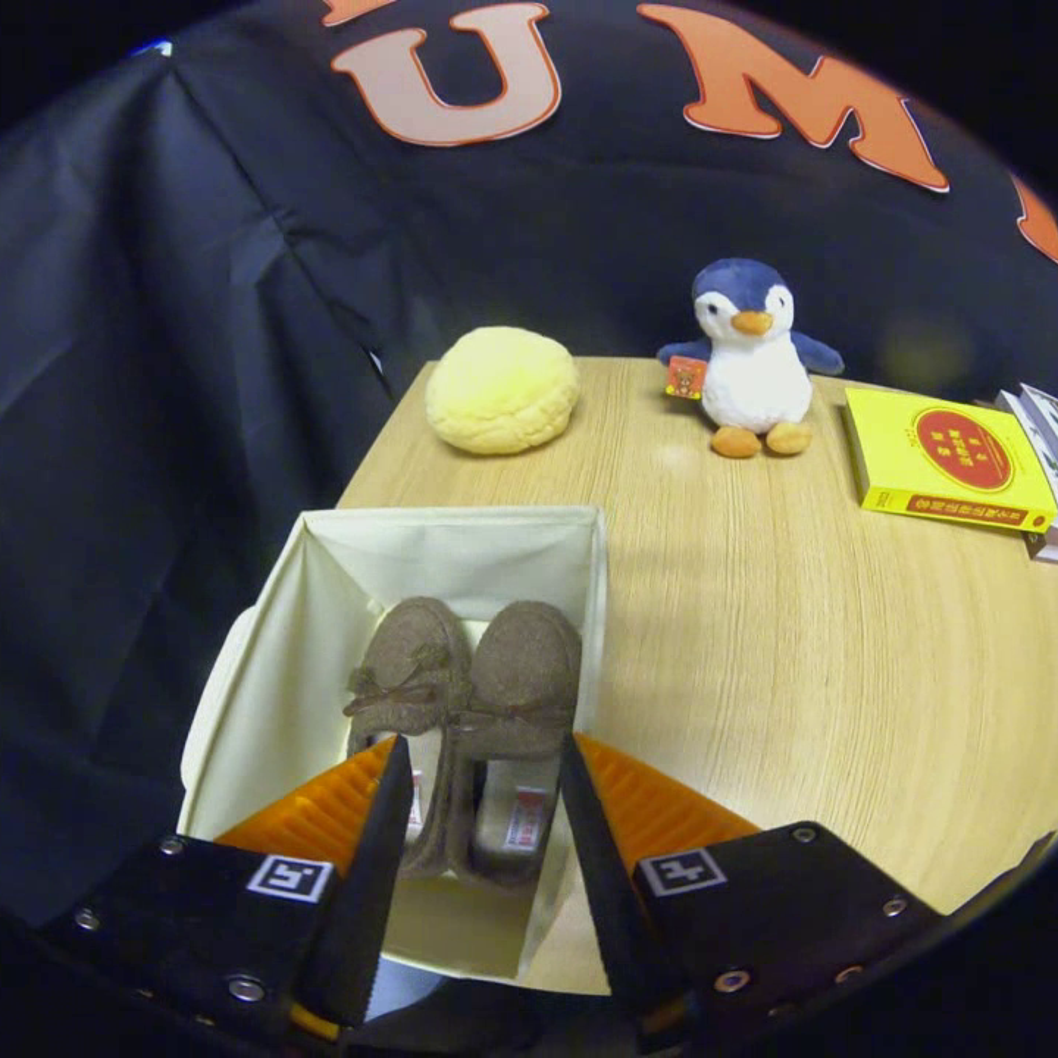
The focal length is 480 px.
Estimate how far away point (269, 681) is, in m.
0.262
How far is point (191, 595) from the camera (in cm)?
69.3
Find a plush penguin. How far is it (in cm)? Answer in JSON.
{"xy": [750, 371], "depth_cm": 39.2}
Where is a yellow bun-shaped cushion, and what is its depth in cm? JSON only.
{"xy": [504, 390], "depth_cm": 44.6}
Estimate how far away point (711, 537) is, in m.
0.412
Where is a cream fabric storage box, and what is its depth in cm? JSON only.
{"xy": [296, 617], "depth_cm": 29.1}
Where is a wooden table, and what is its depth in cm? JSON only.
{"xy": [782, 647], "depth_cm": 33.6}
